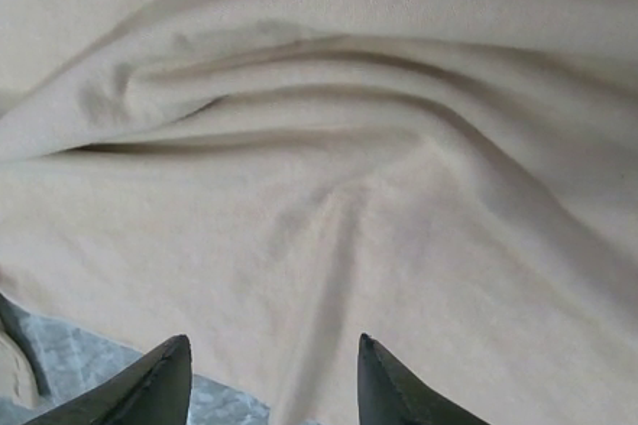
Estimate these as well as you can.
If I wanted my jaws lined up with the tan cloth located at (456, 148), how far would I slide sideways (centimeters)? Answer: right by 6
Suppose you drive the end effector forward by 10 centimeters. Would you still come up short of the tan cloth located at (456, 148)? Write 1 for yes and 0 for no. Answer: 0
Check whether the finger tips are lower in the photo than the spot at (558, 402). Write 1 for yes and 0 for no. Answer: 0
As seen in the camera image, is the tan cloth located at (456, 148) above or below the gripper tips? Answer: above
